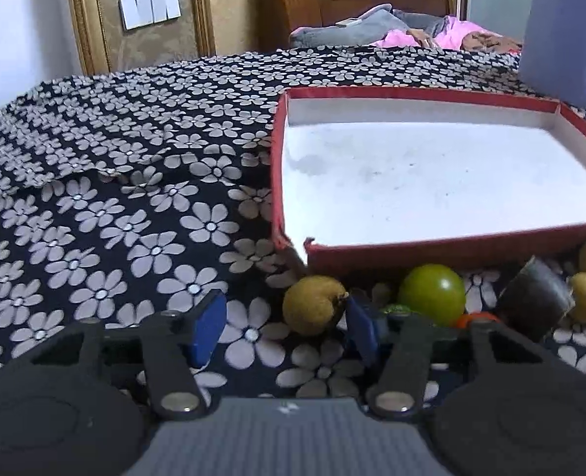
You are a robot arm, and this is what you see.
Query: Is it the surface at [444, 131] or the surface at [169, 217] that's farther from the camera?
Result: the surface at [444, 131]
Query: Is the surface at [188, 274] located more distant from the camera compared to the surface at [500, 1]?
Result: no
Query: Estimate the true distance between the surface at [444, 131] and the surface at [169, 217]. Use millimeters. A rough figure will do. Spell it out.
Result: two hundred fifty millimetres
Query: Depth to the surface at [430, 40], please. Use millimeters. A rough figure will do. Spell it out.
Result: nine hundred ninety-three millimetres
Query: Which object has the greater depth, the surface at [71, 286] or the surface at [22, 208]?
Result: the surface at [22, 208]
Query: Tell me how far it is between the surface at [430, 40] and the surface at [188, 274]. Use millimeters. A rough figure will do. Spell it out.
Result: one thousand one hundred forty-four millimetres
